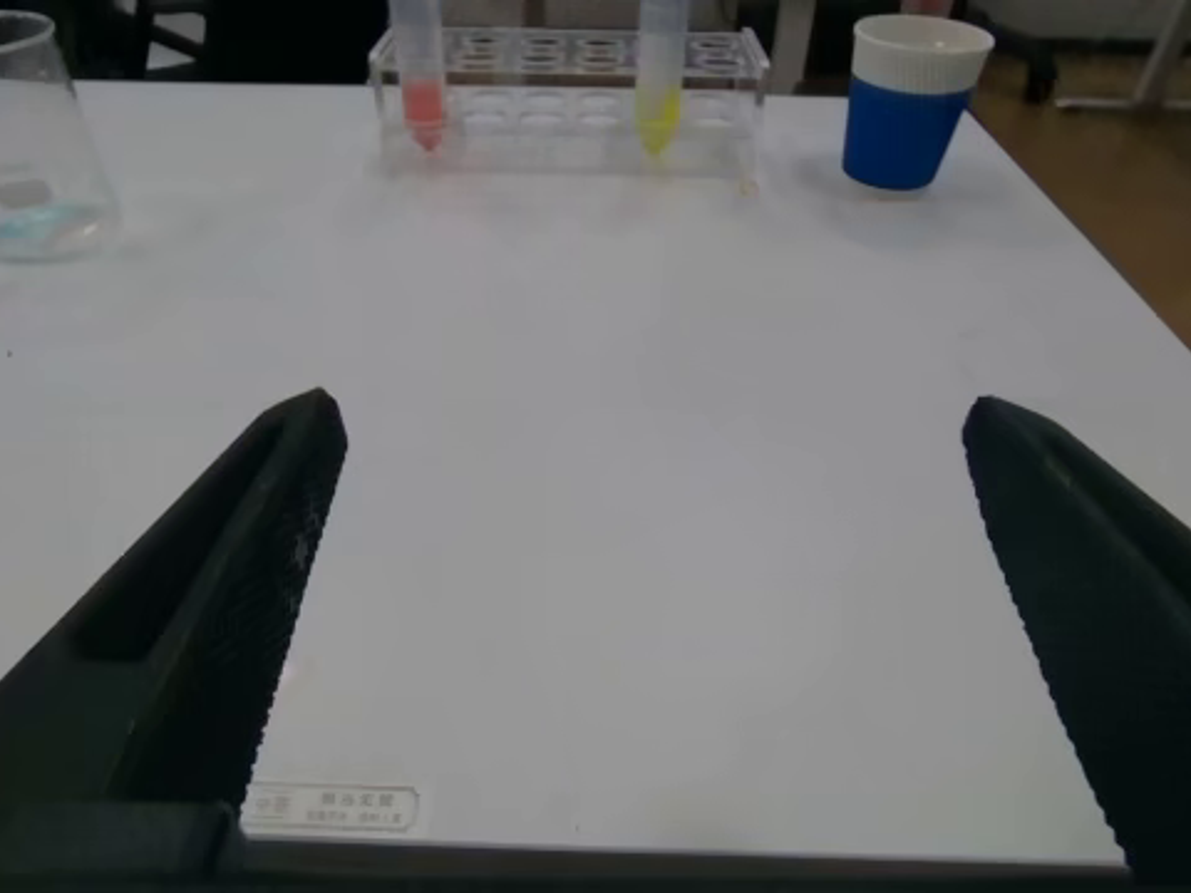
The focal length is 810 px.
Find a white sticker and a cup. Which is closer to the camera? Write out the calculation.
White sticker: at (328, 809), depth ≈ 22.3 cm
Cup: at (916, 53), depth ≈ 44.9 cm
Depths: 22.3 < 44.9
Closer: white sticker
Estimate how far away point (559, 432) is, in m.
0.34
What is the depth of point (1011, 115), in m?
2.60
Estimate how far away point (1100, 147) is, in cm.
242.3
